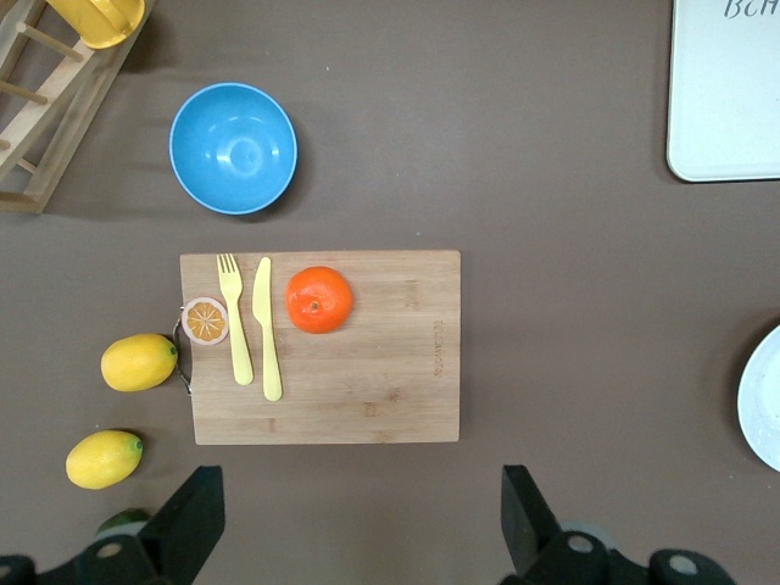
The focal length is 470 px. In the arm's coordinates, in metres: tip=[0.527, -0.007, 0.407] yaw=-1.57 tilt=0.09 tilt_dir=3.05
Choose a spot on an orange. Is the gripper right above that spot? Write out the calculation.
Orange: pixel (318, 295)
Spot straight below the gripper: (388, 289)
Error right in the picture: about -0.073 m
Error up in the picture: about 0.003 m
Picture right, in the arm's axes = (cos(yaw), sin(yaw)) = (cos(-1.57), sin(-1.57)) = (0.001, -1.000)
Picture up, in the arm's axes = (-sin(yaw), cos(yaw)) = (1.000, 0.001)
Move = error right * picture right + error up * picture up = -0.073 * (0.001, -1.000) + 0.003 * (1.000, 0.001) = (0.003, 0.073) m
Goal = tip + move = (0.527, -0.007) + (0.003, 0.073) = (0.530, 0.066) m
Distance to move = sqrt(0.003^2 + 0.073^2) = 0.073 m
Lined up (within 0.02 m)? 0.073 >= 0.02, so no
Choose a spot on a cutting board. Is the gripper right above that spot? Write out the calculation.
Cutting board: pixel (378, 380)
Spot straight below the gripper: (388, 289)
Error right in the picture: about -0.014 m
Error up in the picture: about -0.112 m
Picture right, in the arm's axes = (cos(yaw), sin(yaw)) = (cos(-1.57), sin(-1.57)) = (0.001, -1.000)
Picture up, in the arm's axes = (-sin(yaw), cos(yaw)) = (1.000, 0.001)
Move = error right * picture right + error up * picture up = -0.014 * (0.001, -1.000) + (-0.112) * (1.000, 0.001) = (-0.112, 0.014) m
Goal = tip + move = (0.527, -0.007) + (-0.112, 0.014) = (0.415, 0.007) m
Distance to move = sqrt((-0.112)^2 + 0.014^2) = 0.113 m
Lined up (within 0.02 m)? 0.113 >= 0.02, so no
